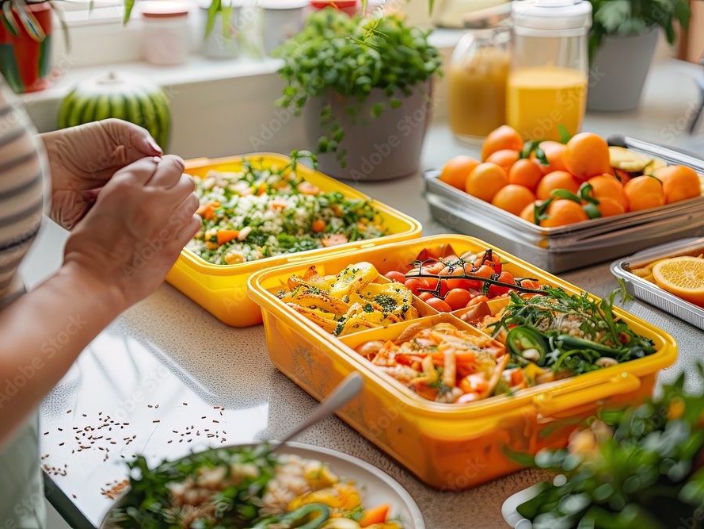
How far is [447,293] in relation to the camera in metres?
1.11

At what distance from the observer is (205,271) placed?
3.84 feet

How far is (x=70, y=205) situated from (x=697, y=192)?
39.9 inches

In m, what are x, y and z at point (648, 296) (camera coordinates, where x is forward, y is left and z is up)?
(1.21, -0.42, -0.04)

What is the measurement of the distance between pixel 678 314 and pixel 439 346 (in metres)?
0.45

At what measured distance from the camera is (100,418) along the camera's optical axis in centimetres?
98

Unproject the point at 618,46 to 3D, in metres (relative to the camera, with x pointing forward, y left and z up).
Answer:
(2.07, -0.64, 0.53)

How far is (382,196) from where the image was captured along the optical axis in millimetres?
1666

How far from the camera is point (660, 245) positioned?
4.48 ft

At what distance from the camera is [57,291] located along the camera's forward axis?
0.66 metres

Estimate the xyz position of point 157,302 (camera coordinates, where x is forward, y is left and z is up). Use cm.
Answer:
(129, 29, -6)

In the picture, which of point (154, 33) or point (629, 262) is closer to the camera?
point (629, 262)

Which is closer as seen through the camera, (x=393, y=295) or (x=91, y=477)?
(x=91, y=477)

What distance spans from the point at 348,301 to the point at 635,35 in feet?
4.37

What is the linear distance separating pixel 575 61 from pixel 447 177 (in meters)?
0.47

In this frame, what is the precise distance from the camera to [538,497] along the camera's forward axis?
680 mm

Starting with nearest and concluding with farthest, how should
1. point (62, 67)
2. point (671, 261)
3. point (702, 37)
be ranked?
point (671, 261) → point (62, 67) → point (702, 37)

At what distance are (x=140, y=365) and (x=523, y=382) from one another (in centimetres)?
51

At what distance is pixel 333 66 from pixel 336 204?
32 cm

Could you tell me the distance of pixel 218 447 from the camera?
81cm

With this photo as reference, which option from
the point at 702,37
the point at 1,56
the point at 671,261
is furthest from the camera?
the point at 702,37

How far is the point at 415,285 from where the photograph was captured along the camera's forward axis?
1121mm

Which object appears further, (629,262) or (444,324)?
(629,262)
